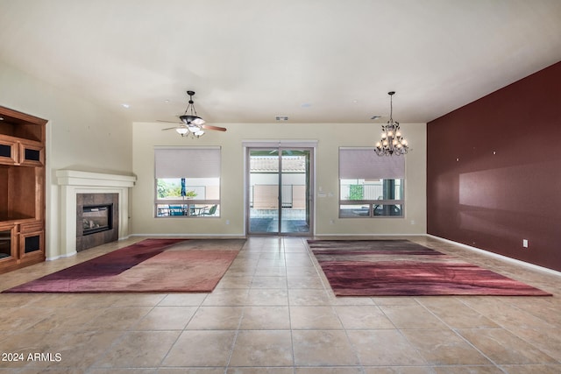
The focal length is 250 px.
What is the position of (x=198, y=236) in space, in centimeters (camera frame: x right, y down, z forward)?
(-223, 136, 688)

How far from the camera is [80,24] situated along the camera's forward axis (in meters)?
2.87

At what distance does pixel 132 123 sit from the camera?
6.95m

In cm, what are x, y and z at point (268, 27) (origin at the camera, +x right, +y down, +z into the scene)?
(-14, -182, 289)

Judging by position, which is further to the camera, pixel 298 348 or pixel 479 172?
pixel 479 172

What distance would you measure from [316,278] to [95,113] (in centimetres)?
573

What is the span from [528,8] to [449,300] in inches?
125

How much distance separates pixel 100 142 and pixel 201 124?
2849 mm

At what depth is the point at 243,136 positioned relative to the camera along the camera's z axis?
6996 millimetres

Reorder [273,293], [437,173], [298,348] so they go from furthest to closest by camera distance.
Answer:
[437,173]
[273,293]
[298,348]

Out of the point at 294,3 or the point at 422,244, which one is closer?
the point at 294,3

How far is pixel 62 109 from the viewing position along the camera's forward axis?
15.5 feet

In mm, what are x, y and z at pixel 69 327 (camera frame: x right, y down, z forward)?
(-1905, 1267, 2291)

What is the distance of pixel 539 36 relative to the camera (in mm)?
3045

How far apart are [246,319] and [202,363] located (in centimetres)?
66

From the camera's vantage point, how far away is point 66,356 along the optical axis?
6.20 feet

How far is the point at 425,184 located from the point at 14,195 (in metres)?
8.94

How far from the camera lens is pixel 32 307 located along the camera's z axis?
2650 millimetres

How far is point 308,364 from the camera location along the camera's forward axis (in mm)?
1801

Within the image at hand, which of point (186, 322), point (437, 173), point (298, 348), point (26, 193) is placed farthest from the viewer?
point (437, 173)

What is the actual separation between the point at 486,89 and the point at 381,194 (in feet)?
10.7

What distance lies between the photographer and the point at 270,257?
15.5 ft

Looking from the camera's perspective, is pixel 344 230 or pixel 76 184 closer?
pixel 76 184
